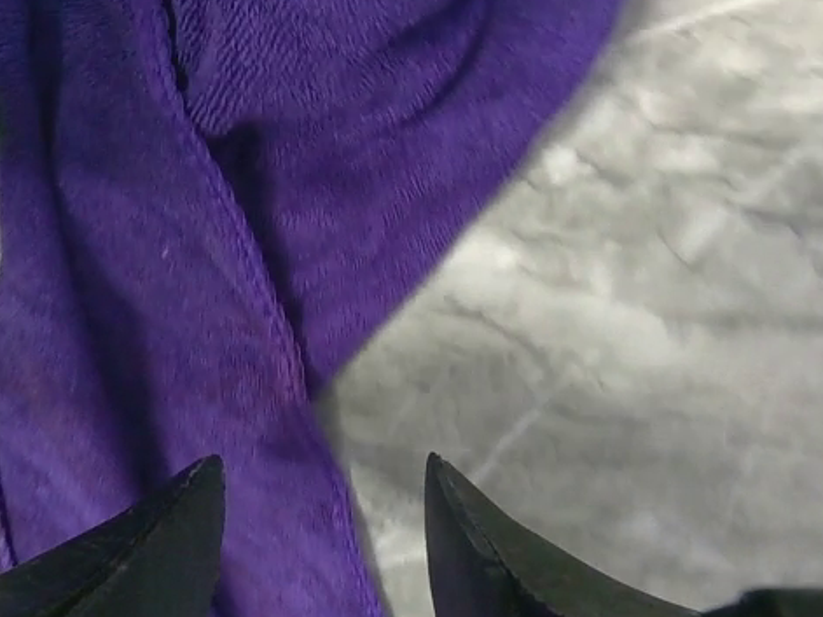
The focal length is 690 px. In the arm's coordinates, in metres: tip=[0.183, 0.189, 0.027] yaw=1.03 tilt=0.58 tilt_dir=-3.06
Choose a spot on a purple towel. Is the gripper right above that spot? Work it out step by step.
Purple towel: at (245, 158)
Spot straight below the gripper: (352, 436)
Error right in the image ≈ -0.020 m
Error up in the image ≈ 0.064 m
Image right, in the arm's axes = (cos(yaw), sin(yaw)) = (cos(1.03), sin(1.03)) = (0.515, 0.857)
Image up, in the arm's axes = (-sin(yaw), cos(yaw)) = (-0.857, 0.515)
Move = error right × image right + error up × image up = -0.020 × (0.515, 0.857) + 0.064 × (-0.857, 0.515) = (-0.065, 0.016) m
New position = tip + move = (0.183, 0.189) + (-0.065, 0.016) = (0.118, 0.205) m
Length of the move = √((-0.065)² + 0.016²) = 0.067 m
Lined up (within 0.02 m)? 0.067 ≥ 0.02, so no
